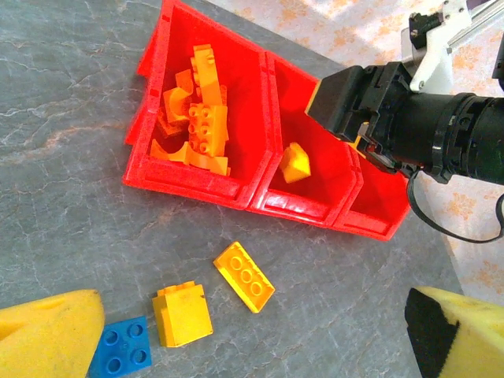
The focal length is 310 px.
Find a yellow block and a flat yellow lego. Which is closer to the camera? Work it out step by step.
Yellow block: pixel (183, 314), depth ≈ 23.4 cm
Flat yellow lego: pixel (244, 277), depth ≈ 30.1 cm
Comparison: 23.4 < 30.1
Answer: yellow block
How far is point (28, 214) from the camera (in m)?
0.23
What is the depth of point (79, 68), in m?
0.30
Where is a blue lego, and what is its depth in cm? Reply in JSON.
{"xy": [122, 356], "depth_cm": 19.5}
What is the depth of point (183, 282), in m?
0.28
